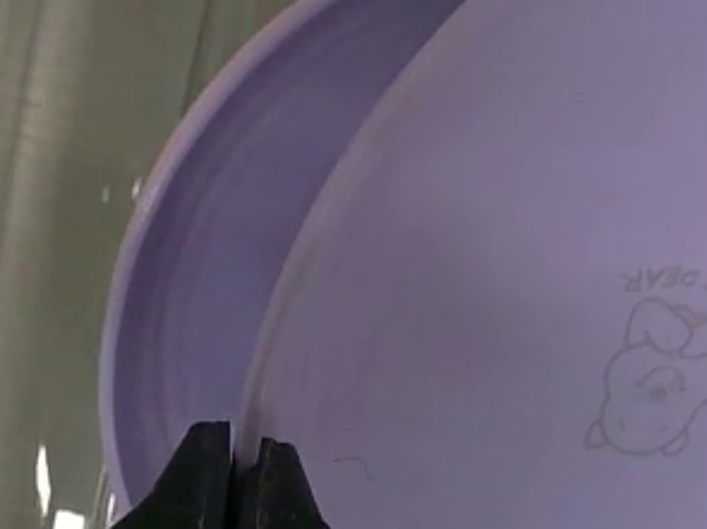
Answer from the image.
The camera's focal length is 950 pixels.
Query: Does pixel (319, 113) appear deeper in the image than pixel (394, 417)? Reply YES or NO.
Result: YES.
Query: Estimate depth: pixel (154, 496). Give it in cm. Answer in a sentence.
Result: Seen from the camera, pixel (154, 496) lies at a depth of 10.7 centimetres.
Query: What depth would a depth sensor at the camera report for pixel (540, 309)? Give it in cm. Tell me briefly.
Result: The camera's distance to pixel (540, 309) comes out to 16.2 centimetres.
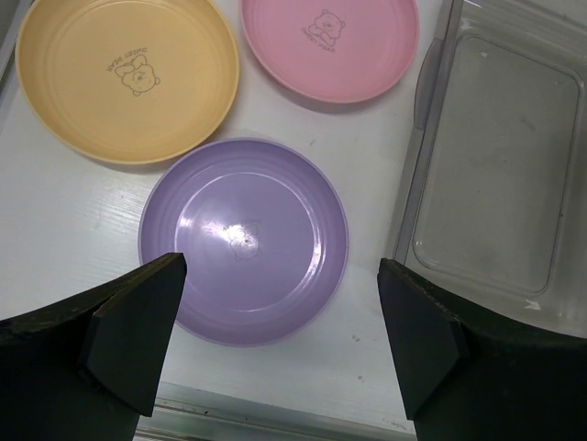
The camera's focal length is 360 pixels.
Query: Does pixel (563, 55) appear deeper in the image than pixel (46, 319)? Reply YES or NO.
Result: YES.
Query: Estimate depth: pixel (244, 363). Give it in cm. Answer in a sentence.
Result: Seen from the camera, pixel (244, 363) lies at a depth of 35.4 centimetres.
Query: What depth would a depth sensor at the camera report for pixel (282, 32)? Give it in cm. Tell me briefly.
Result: The camera's distance to pixel (282, 32) comes out to 39.2 centimetres.
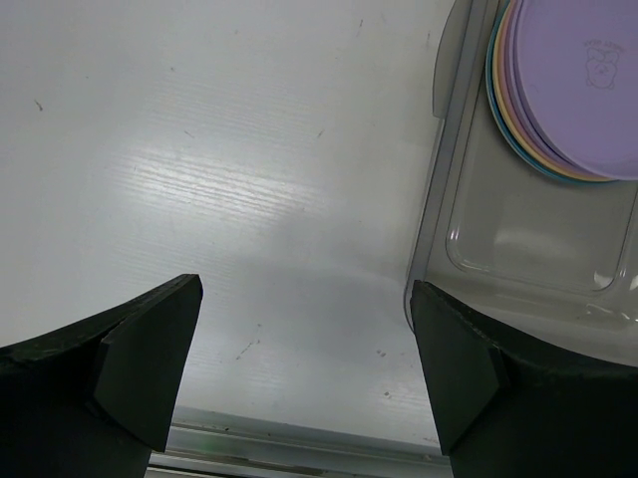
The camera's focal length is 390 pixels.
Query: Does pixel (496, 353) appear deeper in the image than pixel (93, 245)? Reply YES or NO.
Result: NO.
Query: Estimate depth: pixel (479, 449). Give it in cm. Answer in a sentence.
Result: Seen from the camera, pixel (479, 449) lies at a depth of 8.5 centimetres.
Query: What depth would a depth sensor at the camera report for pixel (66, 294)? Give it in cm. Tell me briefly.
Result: The camera's distance to pixel (66, 294) comes out to 34.2 centimetres.
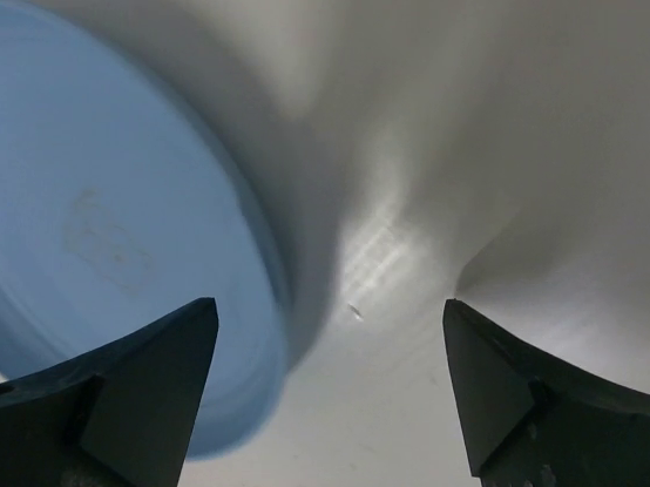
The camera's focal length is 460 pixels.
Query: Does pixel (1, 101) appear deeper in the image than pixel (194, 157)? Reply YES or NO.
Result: YES.
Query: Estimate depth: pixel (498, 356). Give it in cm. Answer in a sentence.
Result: Seen from the camera, pixel (498, 356) lies at a depth of 9.3 centimetres.
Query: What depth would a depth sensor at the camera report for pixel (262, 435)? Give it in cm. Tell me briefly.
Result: The camera's distance to pixel (262, 435) comes out to 22.0 centimetres.
